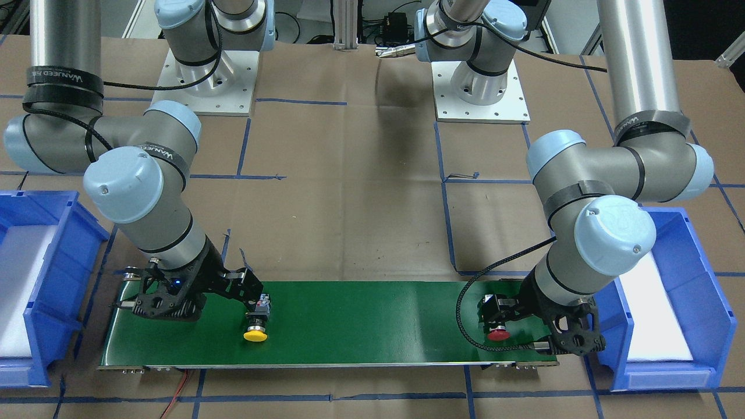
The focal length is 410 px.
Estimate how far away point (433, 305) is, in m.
0.763
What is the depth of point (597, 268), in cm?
43.6
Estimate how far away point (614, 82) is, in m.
0.551
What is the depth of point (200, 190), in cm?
94.1
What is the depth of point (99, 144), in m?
0.502
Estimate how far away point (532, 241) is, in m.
0.906
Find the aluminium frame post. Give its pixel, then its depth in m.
(346, 12), 1.089 m
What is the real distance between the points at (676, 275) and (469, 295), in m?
0.428
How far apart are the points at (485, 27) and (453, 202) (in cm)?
40.2
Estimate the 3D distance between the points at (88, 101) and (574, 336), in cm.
69.4
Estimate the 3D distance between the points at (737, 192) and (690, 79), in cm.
41.4
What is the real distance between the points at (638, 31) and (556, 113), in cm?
61.5
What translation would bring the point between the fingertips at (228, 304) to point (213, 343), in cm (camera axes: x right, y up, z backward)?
-3.5, -7.3, -2.6
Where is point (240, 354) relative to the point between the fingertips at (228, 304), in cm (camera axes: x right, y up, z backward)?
1.6, -8.9, -1.4
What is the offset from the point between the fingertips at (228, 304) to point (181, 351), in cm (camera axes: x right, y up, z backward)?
-8.4, -8.3, -1.2
